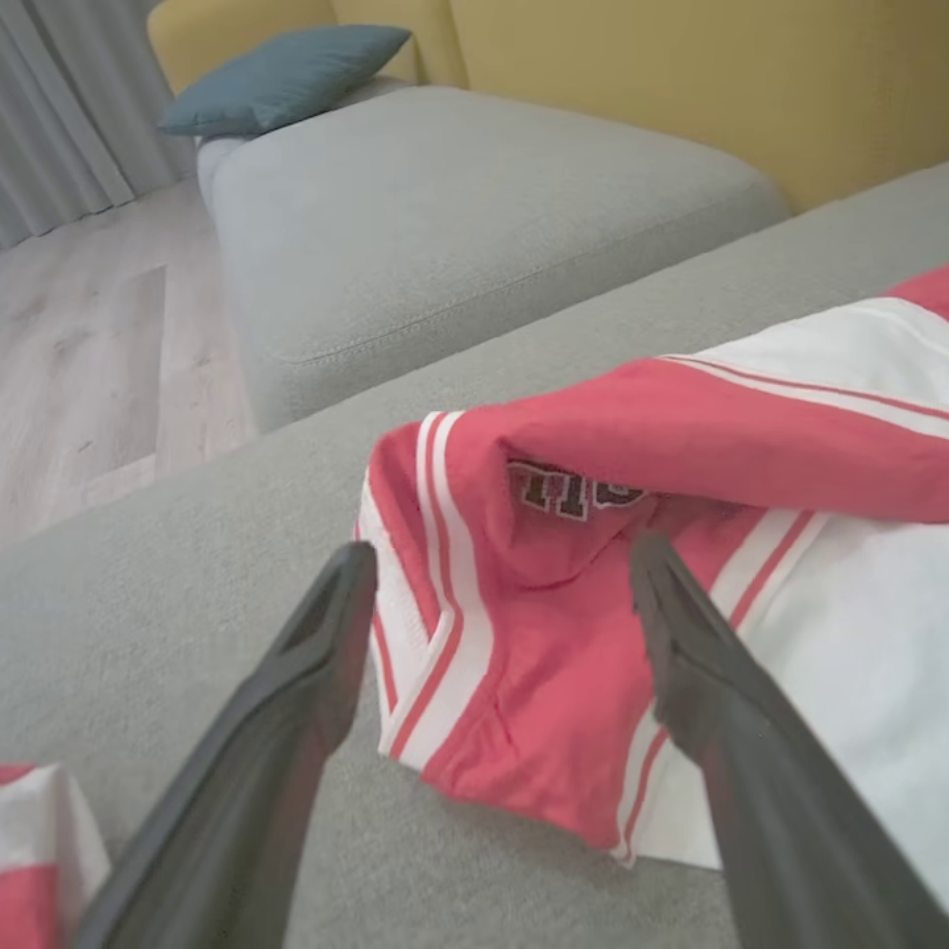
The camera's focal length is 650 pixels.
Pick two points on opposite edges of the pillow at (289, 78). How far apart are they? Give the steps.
Physical size ≈ 64.6 cm
Edges: (159, 125), (411, 34)
Size in the image = √((411 − 159)² + (125 − 34)²) = 268 px
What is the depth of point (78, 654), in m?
0.282
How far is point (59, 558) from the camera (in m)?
0.351
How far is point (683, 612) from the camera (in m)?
0.085
